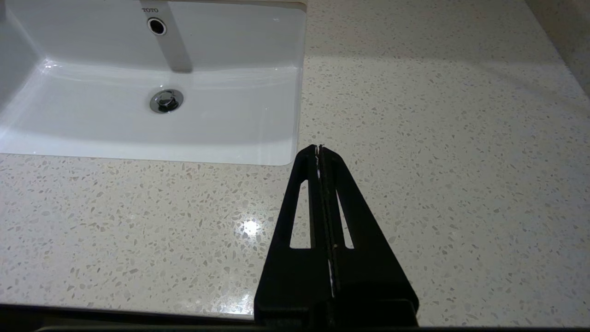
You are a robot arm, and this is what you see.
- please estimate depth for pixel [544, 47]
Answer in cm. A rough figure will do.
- Approximately 32 cm
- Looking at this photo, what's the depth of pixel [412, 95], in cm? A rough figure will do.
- Approximately 28 cm
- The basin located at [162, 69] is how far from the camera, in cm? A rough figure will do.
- Approximately 53 cm
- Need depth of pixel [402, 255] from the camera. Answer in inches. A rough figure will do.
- Approximately 8 in
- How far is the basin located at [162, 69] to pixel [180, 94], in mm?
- Approximately 67 mm
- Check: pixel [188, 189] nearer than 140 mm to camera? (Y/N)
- N
